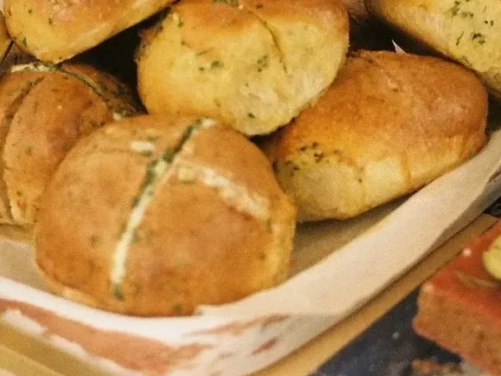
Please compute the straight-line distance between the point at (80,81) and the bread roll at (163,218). 137 millimetres
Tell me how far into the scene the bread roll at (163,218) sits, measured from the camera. 567 millimetres
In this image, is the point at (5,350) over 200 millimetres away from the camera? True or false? true
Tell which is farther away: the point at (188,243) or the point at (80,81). the point at (80,81)
